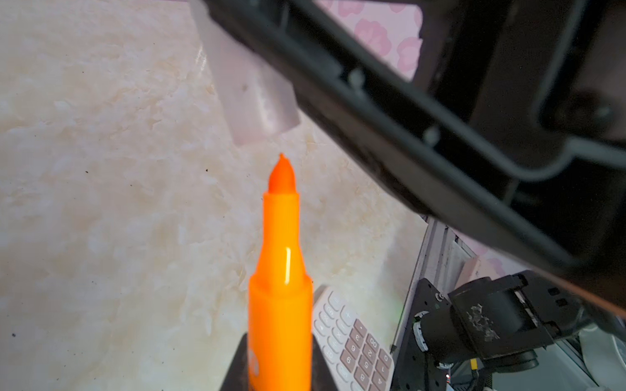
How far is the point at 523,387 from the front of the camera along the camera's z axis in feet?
1.66

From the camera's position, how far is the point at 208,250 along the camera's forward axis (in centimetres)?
31.0

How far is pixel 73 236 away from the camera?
236 mm

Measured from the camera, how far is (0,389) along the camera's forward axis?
0.17 meters

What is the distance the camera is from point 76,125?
29.2cm

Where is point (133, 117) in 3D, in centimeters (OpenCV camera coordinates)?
(-24.2, -9.8, 34.4)

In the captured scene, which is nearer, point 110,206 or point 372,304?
point 110,206

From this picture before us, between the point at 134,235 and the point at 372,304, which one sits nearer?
the point at 134,235

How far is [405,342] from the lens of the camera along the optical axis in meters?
0.40

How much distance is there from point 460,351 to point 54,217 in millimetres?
470

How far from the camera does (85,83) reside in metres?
0.33

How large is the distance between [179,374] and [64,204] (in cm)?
18.8

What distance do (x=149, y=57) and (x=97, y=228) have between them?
30.5 centimetres

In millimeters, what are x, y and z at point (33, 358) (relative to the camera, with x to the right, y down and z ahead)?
(-208, 113, 183)

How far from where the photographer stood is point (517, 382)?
0.51 meters

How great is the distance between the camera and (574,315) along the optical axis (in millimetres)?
302

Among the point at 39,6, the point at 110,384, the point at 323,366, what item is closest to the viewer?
the point at 323,366

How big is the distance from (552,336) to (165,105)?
1.710 feet

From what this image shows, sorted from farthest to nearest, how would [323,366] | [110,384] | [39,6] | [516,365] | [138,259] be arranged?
[39,6] → [516,365] → [138,259] → [110,384] → [323,366]

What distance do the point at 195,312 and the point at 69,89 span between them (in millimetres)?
302

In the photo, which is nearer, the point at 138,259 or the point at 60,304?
the point at 60,304

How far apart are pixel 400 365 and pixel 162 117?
444 mm

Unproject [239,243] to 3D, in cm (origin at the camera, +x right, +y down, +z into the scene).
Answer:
(-9.4, 5.5, 33.9)
